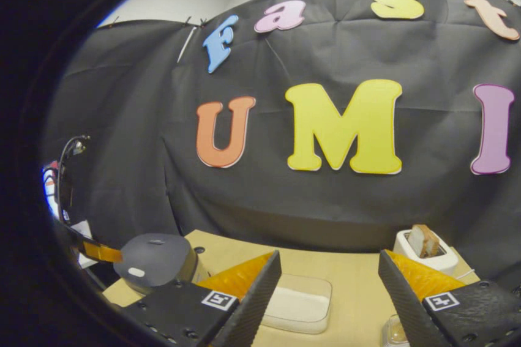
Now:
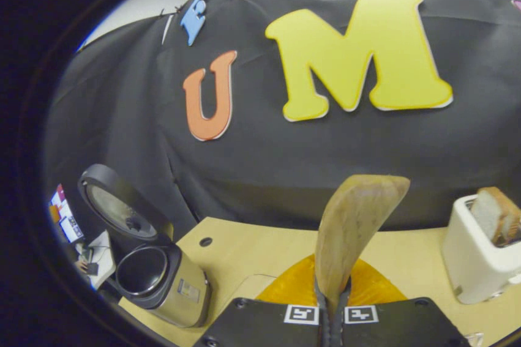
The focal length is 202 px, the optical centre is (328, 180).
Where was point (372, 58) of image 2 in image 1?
[356, 137]
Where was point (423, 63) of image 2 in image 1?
[388, 143]
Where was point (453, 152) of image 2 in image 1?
[399, 202]
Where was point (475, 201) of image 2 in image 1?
[410, 233]
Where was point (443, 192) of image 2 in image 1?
[391, 227]
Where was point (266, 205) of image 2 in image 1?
[256, 227]
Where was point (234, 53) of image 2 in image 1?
[253, 100]
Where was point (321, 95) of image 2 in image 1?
[318, 155]
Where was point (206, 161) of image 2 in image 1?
[209, 184]
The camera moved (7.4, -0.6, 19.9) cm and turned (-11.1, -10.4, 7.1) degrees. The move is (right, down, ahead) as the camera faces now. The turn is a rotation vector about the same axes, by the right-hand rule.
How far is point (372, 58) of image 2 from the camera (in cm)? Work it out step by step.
In image 1: (356, 137)
Lens distortion: too large to triangulate
Depth: about 31.0 cm
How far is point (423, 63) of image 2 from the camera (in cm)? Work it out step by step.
In image 1: (388, 143)
Lens distortion: too large to triangulate
Depth: about 27.8 cm
